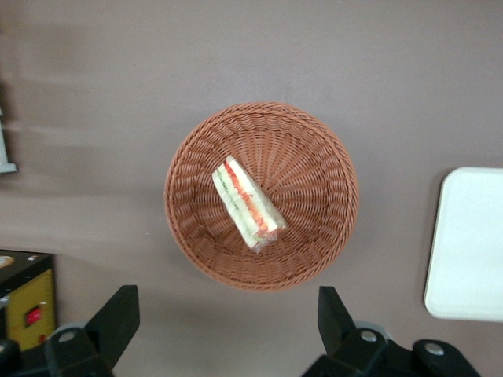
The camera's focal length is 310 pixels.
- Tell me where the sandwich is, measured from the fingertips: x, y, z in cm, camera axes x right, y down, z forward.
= 0.4, -3.6, 25.3
